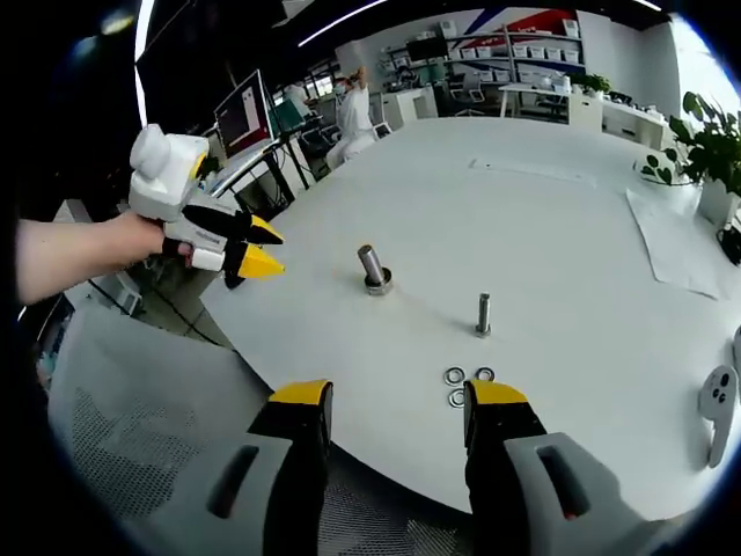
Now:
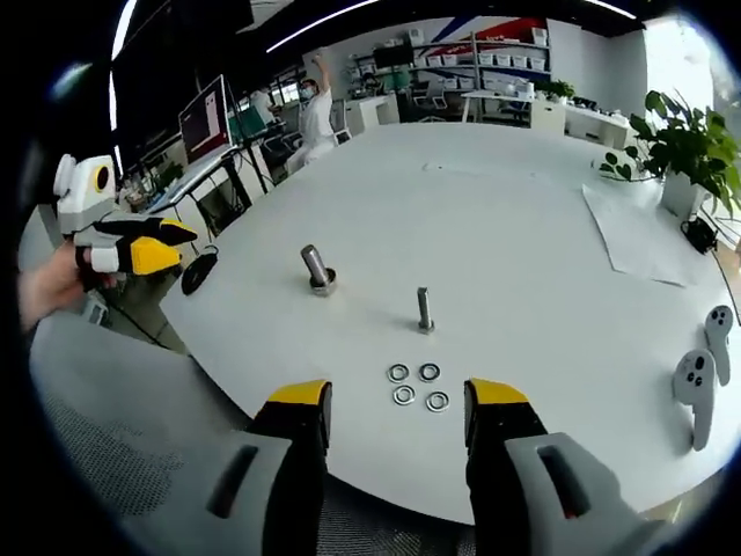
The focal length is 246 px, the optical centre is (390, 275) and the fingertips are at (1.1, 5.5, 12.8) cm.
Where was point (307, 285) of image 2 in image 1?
[362, 284]
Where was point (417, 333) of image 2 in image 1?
[473, 336]
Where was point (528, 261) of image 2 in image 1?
[577, 267]
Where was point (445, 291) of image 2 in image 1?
[503, 295]
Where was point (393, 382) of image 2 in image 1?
[449, 385]
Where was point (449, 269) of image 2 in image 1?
[501, 273]
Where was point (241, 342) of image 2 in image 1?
[291, 339]
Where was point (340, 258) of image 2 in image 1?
[394, 257]
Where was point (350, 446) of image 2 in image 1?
[401, 448]
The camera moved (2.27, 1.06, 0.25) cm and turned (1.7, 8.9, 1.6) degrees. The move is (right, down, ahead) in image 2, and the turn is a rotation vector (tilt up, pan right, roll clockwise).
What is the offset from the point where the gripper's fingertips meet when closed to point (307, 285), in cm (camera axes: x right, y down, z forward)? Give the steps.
Match in image 1: (362, 284)
Lens distortion: too large to triangulate
Depth by eye ≈ 32.8 cm
Right of the camera ≈ -11.5 cm
Down from the camera ≈ 1.4 cm
From the fingertips = (right, down, depth) − fingertips = (-11.5, 1.4, 32.8) − (1.1, 5.5, 12.8) = (-12.6, -4.1, 20.0) cm
Between the fingers? no
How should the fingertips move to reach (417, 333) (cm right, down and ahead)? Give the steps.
Match in image 1: (473, 336)
Lens distortion: too large to triangulate
Depth by eye ≈ 24.7 cm
Right of the camera = (x − centre x) × depth ÷ focal length = (417 − 390) × 24.7 ÷ 246 = 2.7 cm
Down from the camera = (y − centre y) × depth ÷ focal length = (333 − 275) × 24.7 ÷ 246 = 5.8 cm
From the fingertips = (right, down, depth) − fingertips = (2.7, 5.8, 24.7) − (1.1, 5.5, 12.8) = (1.6, 0.3, 11.9) cm
Between the fingers? no
